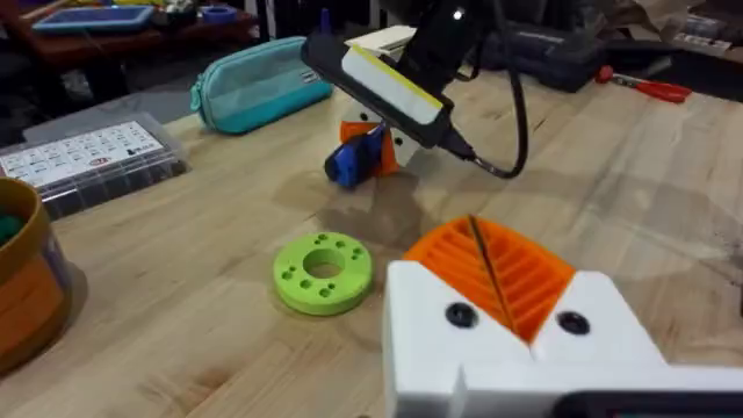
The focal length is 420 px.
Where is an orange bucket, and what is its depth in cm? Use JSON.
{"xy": [35, 273], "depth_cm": 29.5}
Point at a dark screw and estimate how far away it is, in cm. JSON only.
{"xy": [460, 312], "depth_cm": 14.3}
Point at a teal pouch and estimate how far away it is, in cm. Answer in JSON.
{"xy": [257, 85], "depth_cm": 61.7}
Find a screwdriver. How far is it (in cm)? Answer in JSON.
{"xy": [671, 93], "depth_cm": 75.8}
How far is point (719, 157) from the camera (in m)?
0.597
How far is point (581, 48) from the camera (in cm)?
78.3
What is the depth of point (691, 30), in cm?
101.5
